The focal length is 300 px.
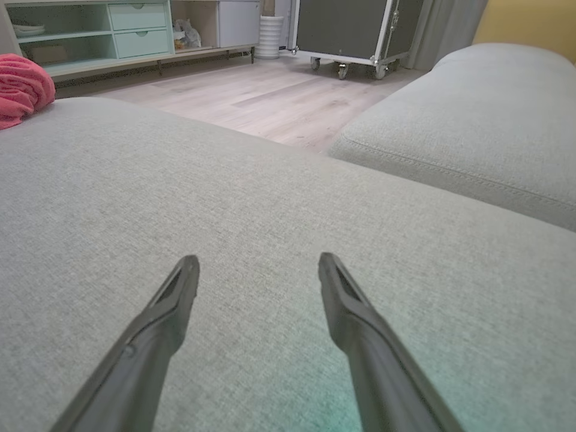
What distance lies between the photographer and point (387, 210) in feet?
0.75

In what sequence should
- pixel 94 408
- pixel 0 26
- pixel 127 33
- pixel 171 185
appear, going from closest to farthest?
pixel 94 408 < pixel 171 185 < pixel 0 26 < pixel 127 33

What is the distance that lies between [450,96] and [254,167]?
21.24 inches

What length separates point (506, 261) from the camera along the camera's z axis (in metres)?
0.19

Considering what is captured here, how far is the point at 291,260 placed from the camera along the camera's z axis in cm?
16.6

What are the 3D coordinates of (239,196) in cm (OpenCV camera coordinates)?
(-3.7, -1.4, 21.9)

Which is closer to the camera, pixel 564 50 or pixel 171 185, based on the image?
pixel 171 185

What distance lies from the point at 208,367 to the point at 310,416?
4.3 cm

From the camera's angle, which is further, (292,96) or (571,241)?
(292,96)

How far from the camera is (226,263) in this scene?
16.0 centimetres

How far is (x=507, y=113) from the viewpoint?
1.807ft

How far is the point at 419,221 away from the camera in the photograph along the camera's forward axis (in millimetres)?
219

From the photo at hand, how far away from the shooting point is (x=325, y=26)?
2359mm

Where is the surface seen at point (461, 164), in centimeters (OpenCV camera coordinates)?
(23.4, -6.9, 43.3)

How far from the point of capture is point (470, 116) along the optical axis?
52.5cm

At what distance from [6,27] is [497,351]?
210.9 centimetres

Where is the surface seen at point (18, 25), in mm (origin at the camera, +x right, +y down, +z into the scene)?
(-1410, -1015, 1424)

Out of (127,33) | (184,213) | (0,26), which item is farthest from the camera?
(127,33)

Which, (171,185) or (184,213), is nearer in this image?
(184,213)

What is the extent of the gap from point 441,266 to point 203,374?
14.3 centimetres

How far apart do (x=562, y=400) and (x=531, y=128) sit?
1.652 feet

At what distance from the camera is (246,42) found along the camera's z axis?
2656 millimetres

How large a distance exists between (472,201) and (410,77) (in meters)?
2.86
